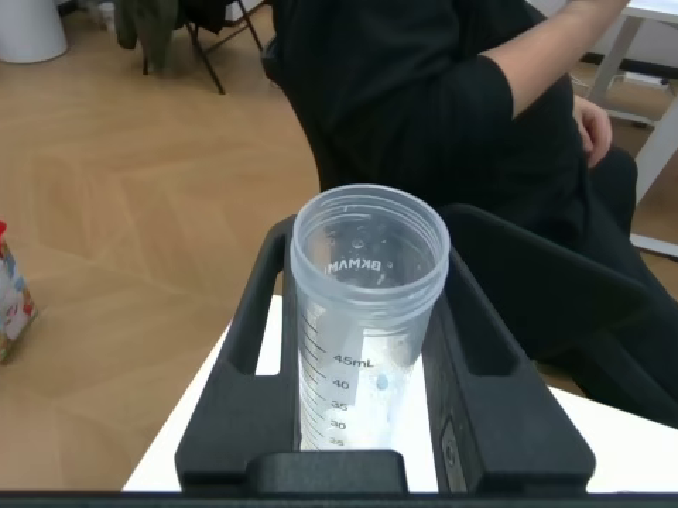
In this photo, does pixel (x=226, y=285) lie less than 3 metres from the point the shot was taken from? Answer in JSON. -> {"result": true}
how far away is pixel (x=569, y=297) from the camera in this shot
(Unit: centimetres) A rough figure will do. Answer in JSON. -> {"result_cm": 51}
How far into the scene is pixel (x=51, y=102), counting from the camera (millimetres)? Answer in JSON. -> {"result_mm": 1876}
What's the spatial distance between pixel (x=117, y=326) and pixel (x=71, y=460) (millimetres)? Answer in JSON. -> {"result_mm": 339}
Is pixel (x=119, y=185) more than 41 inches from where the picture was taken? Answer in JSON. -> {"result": true}
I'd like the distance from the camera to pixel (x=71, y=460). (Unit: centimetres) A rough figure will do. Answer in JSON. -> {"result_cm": 92}
